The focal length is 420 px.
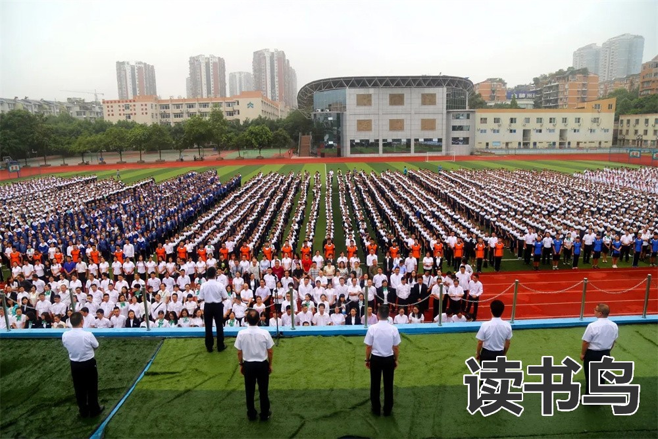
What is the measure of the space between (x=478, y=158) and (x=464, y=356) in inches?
2080

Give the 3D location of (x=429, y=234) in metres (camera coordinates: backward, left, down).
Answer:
(-15.03, -3.56, 0.53)

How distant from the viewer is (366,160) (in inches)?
2163

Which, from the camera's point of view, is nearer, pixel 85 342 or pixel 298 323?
pixel 85 342

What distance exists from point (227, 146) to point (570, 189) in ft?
161

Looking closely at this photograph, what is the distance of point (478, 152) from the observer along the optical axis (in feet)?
202

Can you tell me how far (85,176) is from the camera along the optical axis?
40.2m

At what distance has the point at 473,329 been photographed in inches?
288

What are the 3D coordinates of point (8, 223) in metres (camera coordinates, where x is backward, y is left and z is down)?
(-17.92, 13.54, 0.15)

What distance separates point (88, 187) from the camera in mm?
28047

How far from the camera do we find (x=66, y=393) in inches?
227

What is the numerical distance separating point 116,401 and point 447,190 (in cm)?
2194

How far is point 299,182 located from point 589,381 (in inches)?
995

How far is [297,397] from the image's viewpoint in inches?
220

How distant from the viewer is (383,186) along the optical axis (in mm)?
26391

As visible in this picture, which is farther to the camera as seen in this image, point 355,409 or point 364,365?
point 364,365

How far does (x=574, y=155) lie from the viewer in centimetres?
5791

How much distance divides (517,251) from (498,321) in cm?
1136

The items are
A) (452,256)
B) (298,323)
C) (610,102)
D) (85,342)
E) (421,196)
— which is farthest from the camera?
(610,102)

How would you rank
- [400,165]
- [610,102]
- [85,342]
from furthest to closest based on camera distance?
[610,102] → [400,165] → [85,342]

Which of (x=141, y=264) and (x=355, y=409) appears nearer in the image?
(x=355, y=409)

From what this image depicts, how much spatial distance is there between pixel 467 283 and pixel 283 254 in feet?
17.0

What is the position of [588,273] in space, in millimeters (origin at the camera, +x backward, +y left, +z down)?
(-13359, -8185, 1712)
